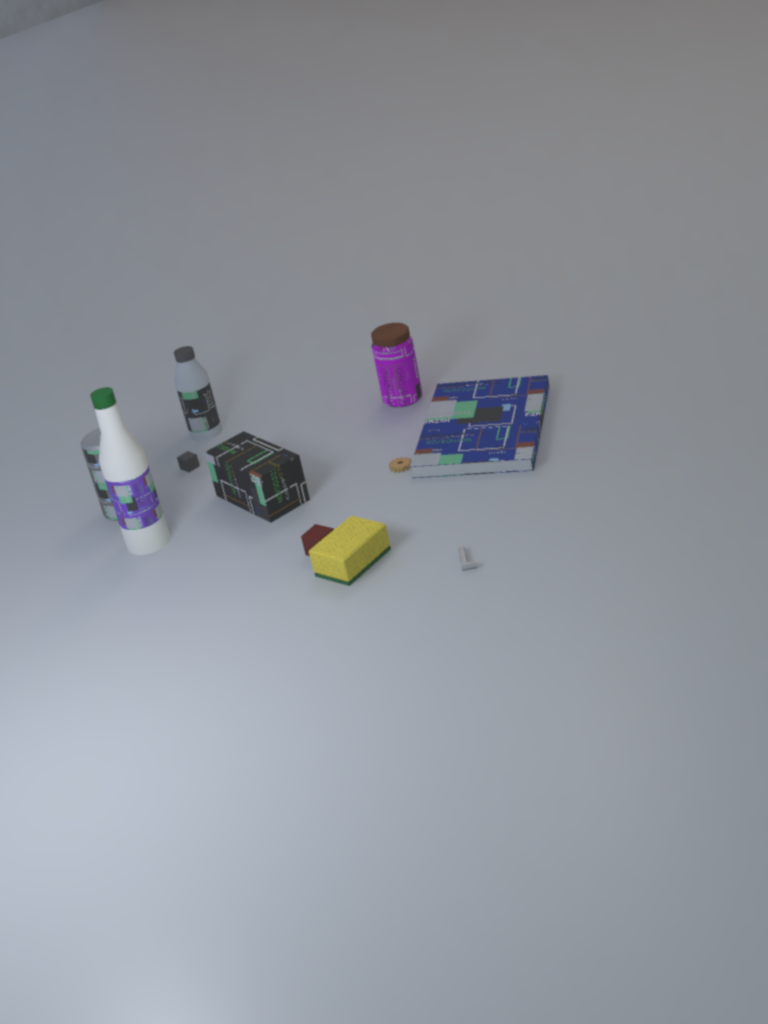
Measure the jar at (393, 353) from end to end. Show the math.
True span: about 12.7 cm
Endpoints: (388, 323), (404, 406)
Span in pixels = sqrt((404 - 388)^2 + (406 - 323)^2) = 85 px
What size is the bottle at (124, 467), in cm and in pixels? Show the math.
True span: about 23.6 cm
Endpoints: (100, 388), (151, 552)
Span in pixels = sqrt((151 - 100)^2 + (552 - 388)^2) = 172 px
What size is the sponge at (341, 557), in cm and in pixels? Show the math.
True span: about 10.7 cm
Endpoints: (318, 577), (383, 523)
Span in pixels = sqrt((383 - 318)^2 + (577 - 523)^2) = 85 px
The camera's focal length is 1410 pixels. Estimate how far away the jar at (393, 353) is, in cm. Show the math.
Depth = focal length * true span / span in pixels = 1410 * 12.7 / 85 = 210.7 cm
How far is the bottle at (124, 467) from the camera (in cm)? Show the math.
Depth = focal length * true span / span in pixels = 1410 * 23.6 / 172 = 193.5 cm
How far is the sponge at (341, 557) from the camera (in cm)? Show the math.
Depth = focal length * true span / span in pixels = 1410 * 10.7 / 85 = 177.5 cm
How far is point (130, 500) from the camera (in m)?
1.860
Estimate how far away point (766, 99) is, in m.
3.089
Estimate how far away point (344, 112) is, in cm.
362.1
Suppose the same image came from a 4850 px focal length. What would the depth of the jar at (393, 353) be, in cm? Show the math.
Depth = focal length * true span / span in pixels = 4850 * 12.7 / 85 = 724.6 cm
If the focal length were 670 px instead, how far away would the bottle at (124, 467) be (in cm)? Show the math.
Depth = focal length * true span / span in pixels = 670 * 23.6 / 172 = 91.9 cm
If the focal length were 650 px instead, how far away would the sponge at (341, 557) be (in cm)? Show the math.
Depth = focal length * true span / span in pixels = 650 * 10.7 / 85 = 81.8 cm
